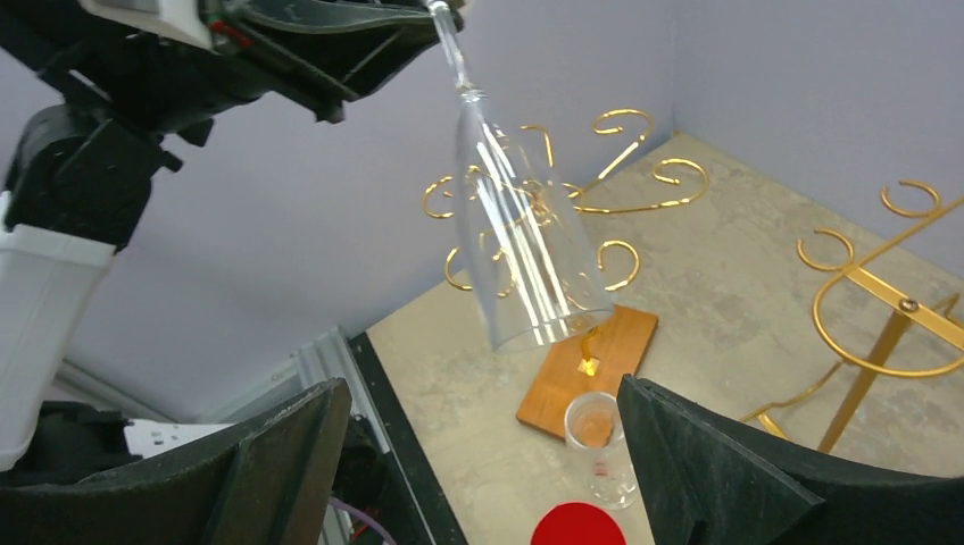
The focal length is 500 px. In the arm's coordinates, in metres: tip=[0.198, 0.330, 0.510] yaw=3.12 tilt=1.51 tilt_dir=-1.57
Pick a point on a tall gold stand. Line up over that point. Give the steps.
Tall gold stand: pixel (935, 318)
Where the gripper would land: below the image
Gap right in the image ≈ 0.221 m
Gap up in the image ≈ 0.089 m
Image right, in the arm's axes = (cos(yaw), sin(yaw)) = (cos(3.12), sin(3.12)) = (-1.000, 0.022)
Image up, in the arm's axes = (-sin(yaw), cos(yaw)) = (-0.022, -1.000)
Move = gap right × image right + gap up × image up = 0.221 × (-1.000, 0.022) + 0.089 × (-0.022, -1.000) = (-0.223, -0.084) m
Target = tip + move = (0.198, 0.330) + (-0.223, -0.084) = (-0.025, 0.246) m
Length of the move = √((-0.223)² + (-0.084)²) = 0.238 m
Lined up already (within 0.02 m)? 0.238 ≥ 0.02, so no
